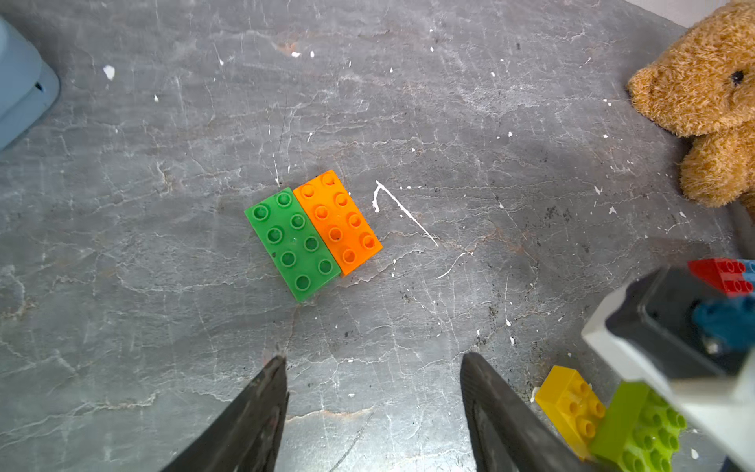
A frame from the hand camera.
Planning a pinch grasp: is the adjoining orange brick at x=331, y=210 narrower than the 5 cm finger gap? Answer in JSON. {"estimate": true}
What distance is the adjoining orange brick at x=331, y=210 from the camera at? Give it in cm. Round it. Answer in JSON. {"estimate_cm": 18}
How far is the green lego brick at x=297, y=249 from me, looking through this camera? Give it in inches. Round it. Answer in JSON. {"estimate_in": 6}
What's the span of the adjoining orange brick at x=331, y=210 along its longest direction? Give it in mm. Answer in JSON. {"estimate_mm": 63}
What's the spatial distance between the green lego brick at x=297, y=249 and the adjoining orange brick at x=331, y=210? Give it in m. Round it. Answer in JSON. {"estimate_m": 0.03}
